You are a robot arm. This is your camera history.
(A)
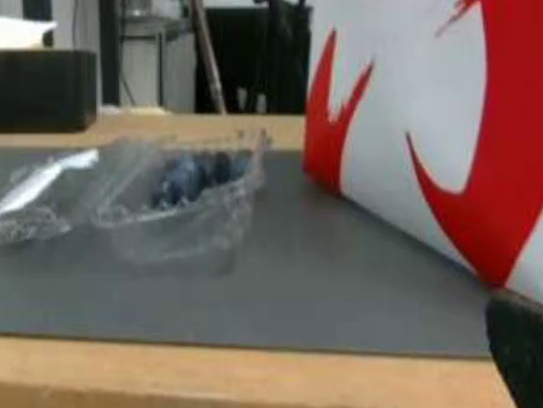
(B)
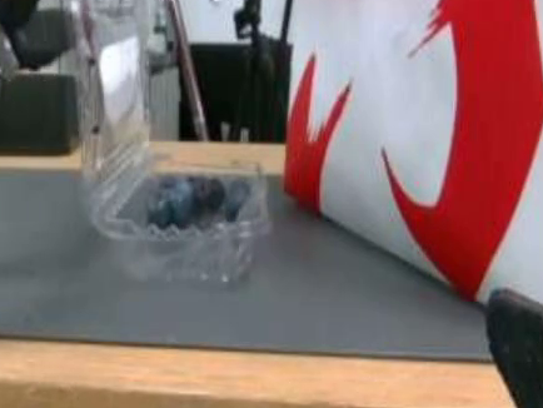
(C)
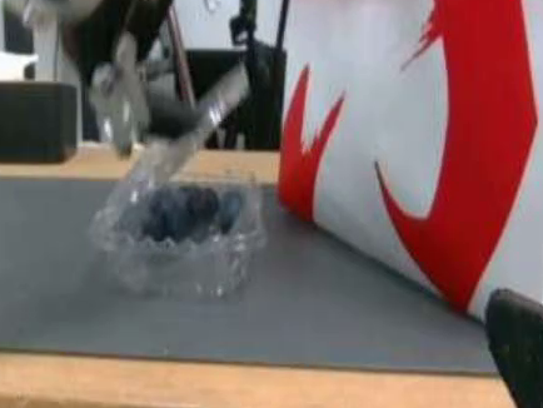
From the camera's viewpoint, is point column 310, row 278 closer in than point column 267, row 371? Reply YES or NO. NO
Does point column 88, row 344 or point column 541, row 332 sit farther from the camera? point column 88, row 344
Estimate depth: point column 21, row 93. 729 mm
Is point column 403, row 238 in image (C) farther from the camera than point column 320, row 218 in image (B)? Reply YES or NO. NO
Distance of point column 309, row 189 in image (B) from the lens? 518 mm
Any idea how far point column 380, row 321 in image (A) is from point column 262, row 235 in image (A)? 126 mm
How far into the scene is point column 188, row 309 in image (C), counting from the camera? 339 mm
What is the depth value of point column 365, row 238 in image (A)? 421 mm
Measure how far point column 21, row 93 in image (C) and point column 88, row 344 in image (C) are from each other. 515 mm
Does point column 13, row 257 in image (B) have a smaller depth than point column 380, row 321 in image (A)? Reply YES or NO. NO
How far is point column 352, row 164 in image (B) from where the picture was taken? 446 mm
